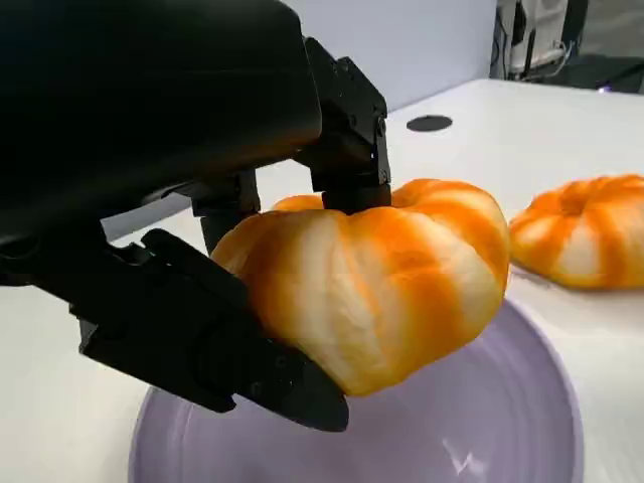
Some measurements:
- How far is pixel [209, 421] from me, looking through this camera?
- ~20.8 centimeters
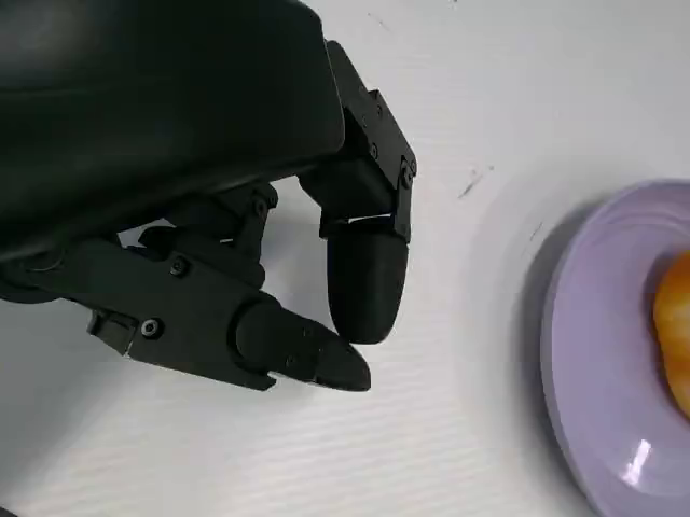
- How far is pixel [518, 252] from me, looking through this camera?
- ~22.4 centimeters
